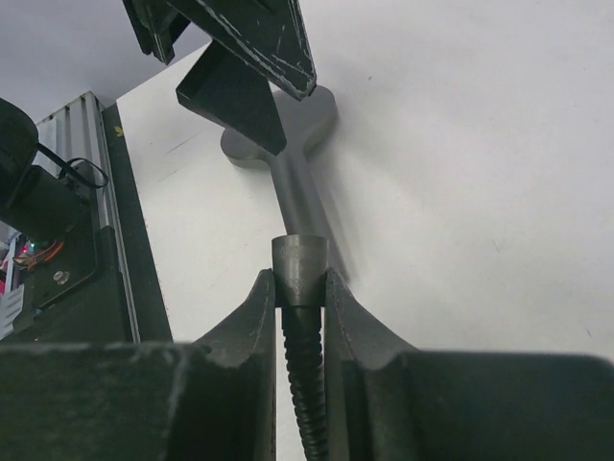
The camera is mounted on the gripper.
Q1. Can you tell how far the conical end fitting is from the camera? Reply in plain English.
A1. Seen from the camera, the conical end fitting lies at a depth of 5.2 inches.

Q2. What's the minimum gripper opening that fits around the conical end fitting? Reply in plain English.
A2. The conical end fitting is roughly 0.8 inches across.

